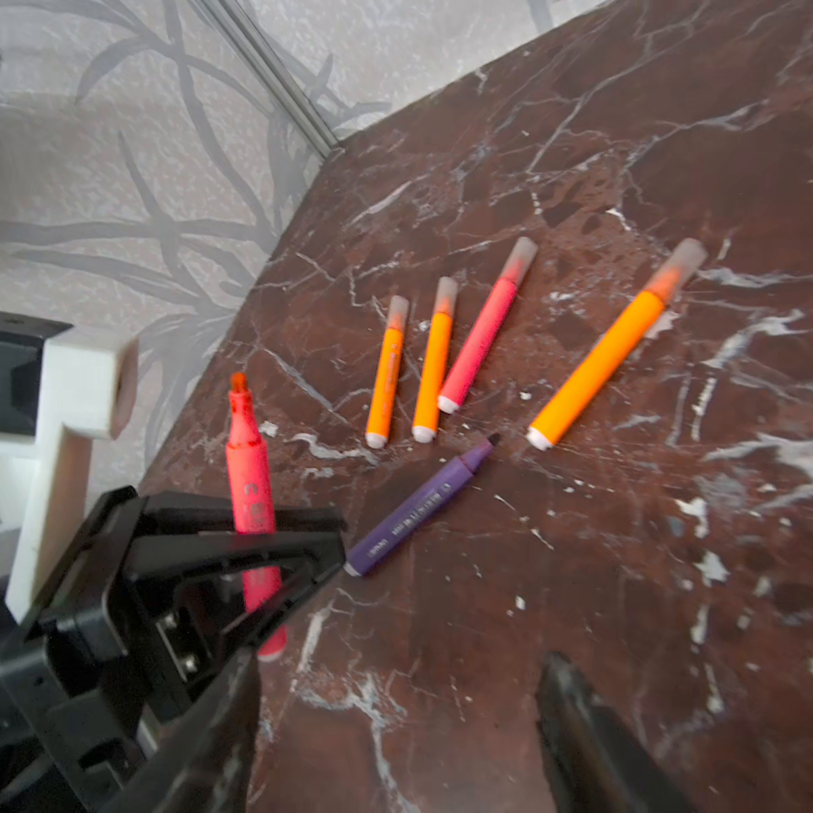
[request] Relative to the gripper in the camera image, which side does the purple pen at (457, 472) leave unoccupied, right or left?
[reply] Left.
[request] Where should a robot be, right or left of the translucent pen cap at (688, 258), to push it away from the side edge of the picture it's nearest?
[reply] Right.
[request] From the camera's perspective, if the gripper moves sideways to knock the translucent pen cap at (688, 258) aside, is the gripper side farthest from the translucent pen cap at (688, 258) its right or left?
[reply] Left.
[request] Suppose a robot labels objects in order along a horizontal pass, and the red-pink pen at (244, 450) gets an earlier label than the purple pen at (457, 472). Did it start at the right or left?
[reply] Left.
[request] If a scanner read this picture from top to bottom, which of the translucent pen cap at (688, 258) or the purple pen at (457, 472) would get scanned last?
[reply] The purple pen.
[request] Picture a shutter sliding down over the image from the top. Which gets covered first: the translucent pen cap at (688, 258) or the purple pen at (457, 472)?
[reply] The translucent pen cap.
